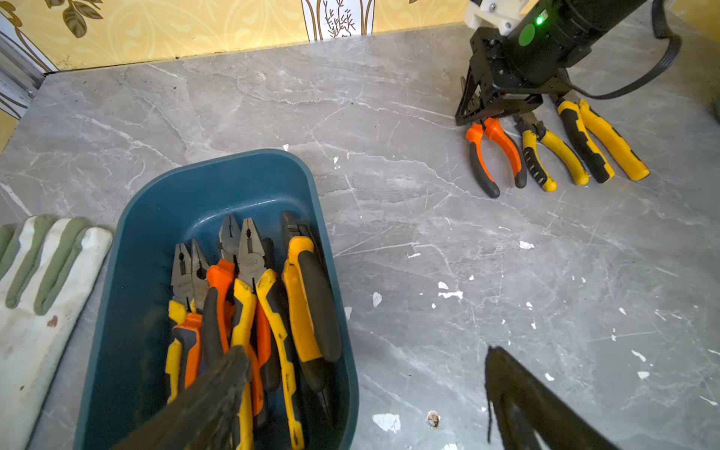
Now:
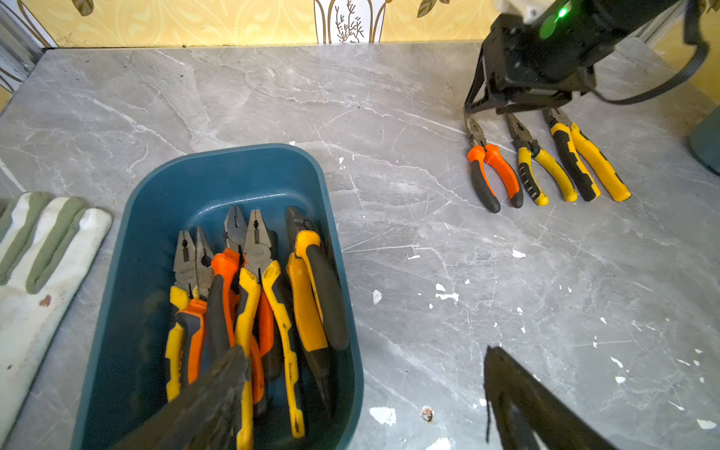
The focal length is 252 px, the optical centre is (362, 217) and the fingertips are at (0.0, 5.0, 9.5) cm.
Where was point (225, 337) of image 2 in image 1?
[220, 351]
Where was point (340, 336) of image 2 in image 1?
[332, 347]
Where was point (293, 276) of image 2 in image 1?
[288, 284]
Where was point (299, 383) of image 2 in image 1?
[297, 393]
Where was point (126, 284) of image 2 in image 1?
[123, 300]
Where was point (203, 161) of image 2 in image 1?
[194, 172]
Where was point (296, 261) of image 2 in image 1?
[290, 268]
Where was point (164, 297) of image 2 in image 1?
[163, 312]
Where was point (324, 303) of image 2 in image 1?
[314, 312]
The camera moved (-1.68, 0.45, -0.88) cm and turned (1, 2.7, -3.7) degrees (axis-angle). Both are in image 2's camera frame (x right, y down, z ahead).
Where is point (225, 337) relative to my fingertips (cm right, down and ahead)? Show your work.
Same point in image 1: (220, 351)
Lens distortion: small
Corrected for the turn = (220, 351) rotated by (-1, -2.7, 3.7) degrees = (194, 351)
Parallax in x = 194 - 225 = -31 px
Pixels from centre = 194 - 362 = -168 px
Depth = (focal length * move right - pixels from centre * move ahead) / parallax = (252 * (-1.68) - (-168) * (-0.88)) / (-31) = (-423.36 - 147.84) / (-31) = -571.2 / (-31) = 18.4 cm
Right of the camera: about -10.1 cm
Down from the camera: about 8.3 cm
Offset = (right, down, depth) - fingertips = (-10.1, 8.3, 18.4) - (0.0, 5.0, 9.5) = (-10.1, 3.3, 8.9) cm
If I closed now, would that point be between the fingertips? no
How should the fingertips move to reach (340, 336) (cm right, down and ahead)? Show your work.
Same point in image 1: (332, 347)
Lens distortion: small
Corrected for the turn = (332, 347) rotated by (-1, -2.7, 3.7) degrees = (311, 351)
Parallax in x = 311 - 340 = -29 px
Pixels from centre = 311 - 362 = -51 px
Depth = (focal length * move right - pixels from centre * move ahead) / parallax = (252 * (-1.68) - (-51) * (-0.88)) / (-29) = (-423.36 - 44.88) / (-29) = -468.24 / (-29) = 16.1 cm
Right of the camera: about -1.4 cm
Down from the camera: about 7.2 cm
Offset = (right, down, depth) - fingertips = (-1.4, 7.2, 16.1) - (0.0, 5.0, 9.5) = (-1.4, 2.2, 6.6) cm
If I closed now, would that point be between the fingertips? no
